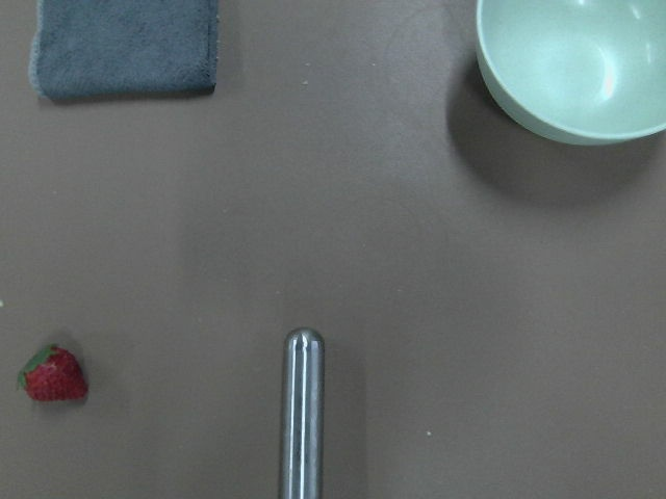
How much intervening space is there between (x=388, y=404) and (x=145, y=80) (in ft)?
0.84

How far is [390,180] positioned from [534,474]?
7.60 inches

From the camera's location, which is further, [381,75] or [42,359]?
[381,75]

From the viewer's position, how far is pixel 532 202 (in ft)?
0.98

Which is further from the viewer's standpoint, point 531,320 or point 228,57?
point 228,57

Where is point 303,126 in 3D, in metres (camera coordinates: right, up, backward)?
(-0.020, 0.079, -0.314)

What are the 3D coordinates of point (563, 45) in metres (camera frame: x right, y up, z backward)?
(0.145, 0.128, -0.304)

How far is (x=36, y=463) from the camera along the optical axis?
294 mm

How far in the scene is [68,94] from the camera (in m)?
0.32

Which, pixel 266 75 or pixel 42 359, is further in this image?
pixel 266 75

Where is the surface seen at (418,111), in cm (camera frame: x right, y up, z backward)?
(5.5, 8.8, -31.0)

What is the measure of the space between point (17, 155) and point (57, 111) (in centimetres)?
4.0

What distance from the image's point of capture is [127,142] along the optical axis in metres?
0.32

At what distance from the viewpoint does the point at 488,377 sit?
285mm

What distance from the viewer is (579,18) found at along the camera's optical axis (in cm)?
30.2

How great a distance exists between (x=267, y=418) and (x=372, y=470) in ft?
0.22

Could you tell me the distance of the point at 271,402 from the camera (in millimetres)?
290

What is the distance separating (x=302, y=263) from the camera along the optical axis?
0.30 meters

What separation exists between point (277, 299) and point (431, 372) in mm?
103

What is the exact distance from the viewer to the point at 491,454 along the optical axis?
27.9cm

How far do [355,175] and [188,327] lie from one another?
14.2 cm
